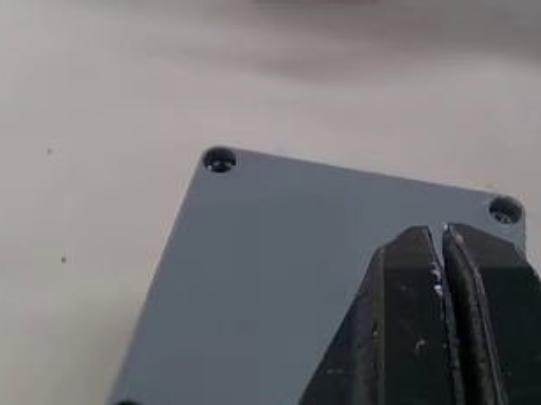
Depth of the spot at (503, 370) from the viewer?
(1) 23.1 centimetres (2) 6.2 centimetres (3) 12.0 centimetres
2
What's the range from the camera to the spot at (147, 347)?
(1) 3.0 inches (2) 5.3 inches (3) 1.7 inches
2
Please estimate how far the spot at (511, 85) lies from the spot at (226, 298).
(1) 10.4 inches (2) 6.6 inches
2
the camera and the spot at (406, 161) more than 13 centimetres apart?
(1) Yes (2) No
1
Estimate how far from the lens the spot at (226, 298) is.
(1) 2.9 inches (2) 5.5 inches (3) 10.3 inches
2
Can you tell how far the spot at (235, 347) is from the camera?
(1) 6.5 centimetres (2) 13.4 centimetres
2
